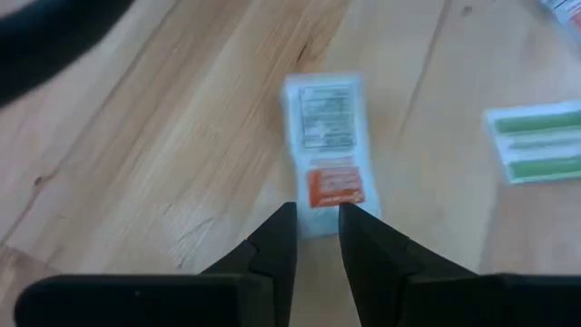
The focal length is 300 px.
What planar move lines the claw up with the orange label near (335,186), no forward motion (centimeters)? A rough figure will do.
1 cm to the right and 1 cm up.
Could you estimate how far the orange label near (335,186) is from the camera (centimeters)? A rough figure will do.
Depth: 11 cm.
